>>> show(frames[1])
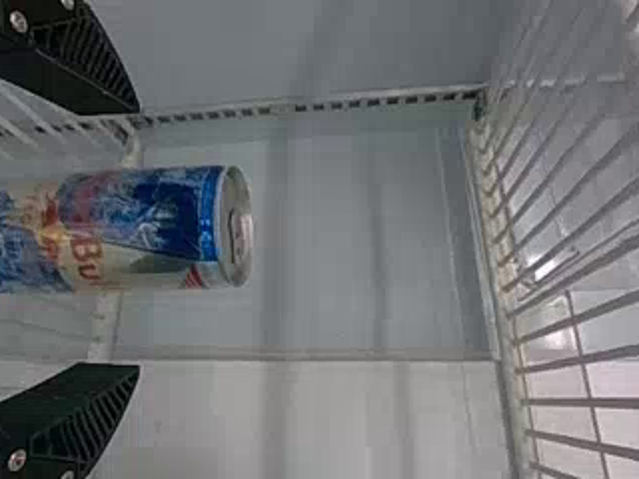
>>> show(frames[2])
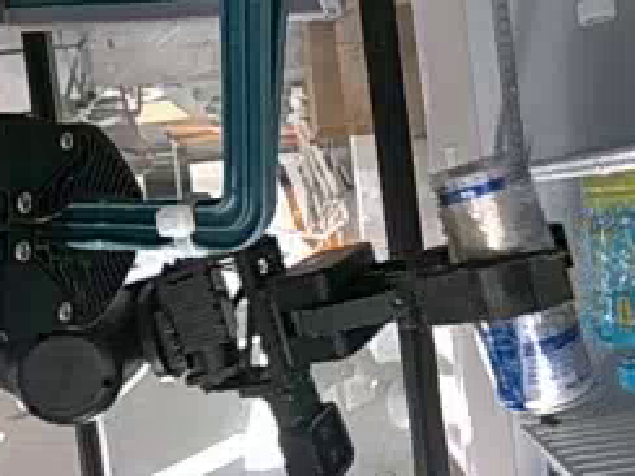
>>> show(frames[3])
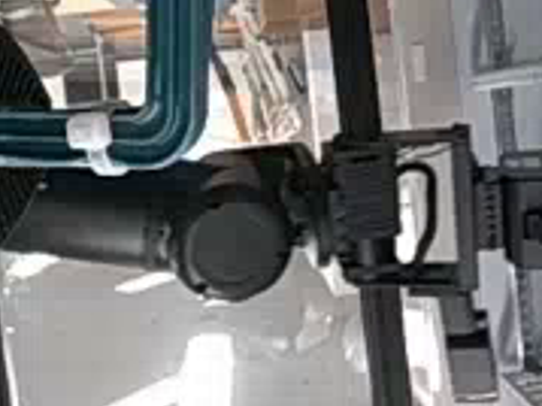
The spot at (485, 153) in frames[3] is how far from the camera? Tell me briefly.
Roughly 0.651 m.

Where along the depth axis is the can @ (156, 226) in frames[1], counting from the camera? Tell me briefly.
Around 0.160 m.

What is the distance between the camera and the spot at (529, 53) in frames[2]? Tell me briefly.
It's 0.644 m away.

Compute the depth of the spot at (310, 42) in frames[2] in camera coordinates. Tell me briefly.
Estimated at 0.752 m.

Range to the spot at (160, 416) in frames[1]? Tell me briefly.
Maybe 0.286 m.

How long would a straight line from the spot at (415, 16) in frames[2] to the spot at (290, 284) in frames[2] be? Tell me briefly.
They're about 0.459 m apart.

